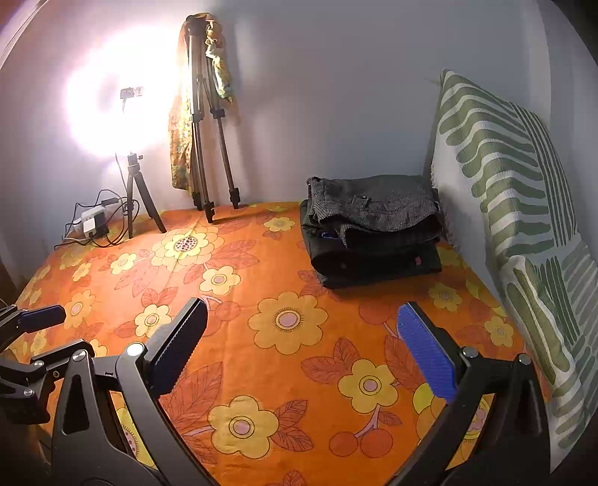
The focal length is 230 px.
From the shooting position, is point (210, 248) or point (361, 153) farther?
point (361, 153)

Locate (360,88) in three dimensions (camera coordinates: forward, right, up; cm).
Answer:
(46.7, 14.6, 36.2)

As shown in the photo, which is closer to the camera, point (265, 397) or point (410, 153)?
point (265, 397)

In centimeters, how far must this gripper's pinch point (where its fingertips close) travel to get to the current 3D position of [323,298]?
20.9

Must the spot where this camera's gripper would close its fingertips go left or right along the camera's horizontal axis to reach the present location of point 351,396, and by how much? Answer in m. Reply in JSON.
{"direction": "right", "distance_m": 0.055}

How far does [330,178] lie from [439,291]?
0.390 m

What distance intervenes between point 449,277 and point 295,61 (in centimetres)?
56.5

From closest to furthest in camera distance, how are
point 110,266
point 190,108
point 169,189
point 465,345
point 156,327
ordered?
point 465,345, point 156,327, point 110,266, point 190,108, point 169,189

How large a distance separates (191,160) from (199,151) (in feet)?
0.237

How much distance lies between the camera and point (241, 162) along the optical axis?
1.801 ft

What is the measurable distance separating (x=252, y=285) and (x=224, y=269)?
2.66 inches

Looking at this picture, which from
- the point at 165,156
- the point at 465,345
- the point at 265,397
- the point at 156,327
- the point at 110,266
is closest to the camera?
the point at 265,397

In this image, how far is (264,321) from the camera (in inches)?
11.55

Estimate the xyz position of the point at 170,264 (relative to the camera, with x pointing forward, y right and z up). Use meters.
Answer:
(0.391, -0.249, -0.054)

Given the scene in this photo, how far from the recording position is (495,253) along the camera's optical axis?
346mm

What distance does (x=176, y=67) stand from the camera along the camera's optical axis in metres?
0.364

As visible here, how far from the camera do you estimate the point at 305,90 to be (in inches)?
18.28

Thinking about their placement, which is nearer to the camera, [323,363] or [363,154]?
[323,363]

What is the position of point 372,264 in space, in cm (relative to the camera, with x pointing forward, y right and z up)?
(33.7, 10.9, -4.2)

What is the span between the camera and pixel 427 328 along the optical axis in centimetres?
7.7

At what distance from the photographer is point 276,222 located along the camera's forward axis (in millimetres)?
522

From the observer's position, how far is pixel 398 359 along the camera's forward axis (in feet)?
0.779

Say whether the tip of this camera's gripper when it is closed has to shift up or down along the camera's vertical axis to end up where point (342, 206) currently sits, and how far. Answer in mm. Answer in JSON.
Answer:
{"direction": "up", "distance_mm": 84}

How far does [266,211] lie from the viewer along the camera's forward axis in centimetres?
56.7

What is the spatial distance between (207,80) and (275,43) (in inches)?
7.06

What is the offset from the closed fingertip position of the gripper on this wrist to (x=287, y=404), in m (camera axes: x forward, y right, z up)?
(0.068, -0.014, -0.142)

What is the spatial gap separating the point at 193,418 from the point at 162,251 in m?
0.354
